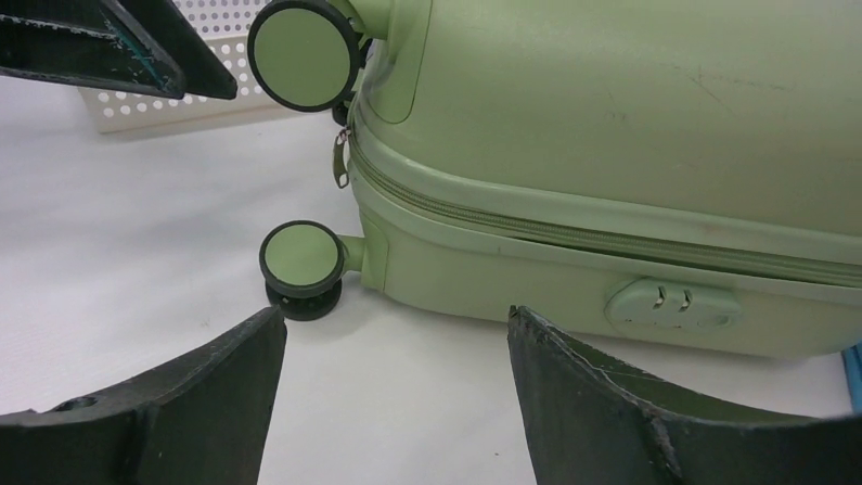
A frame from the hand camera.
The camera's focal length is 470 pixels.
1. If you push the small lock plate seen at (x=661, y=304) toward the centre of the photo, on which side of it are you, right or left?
right
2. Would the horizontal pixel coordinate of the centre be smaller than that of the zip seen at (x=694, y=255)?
yes
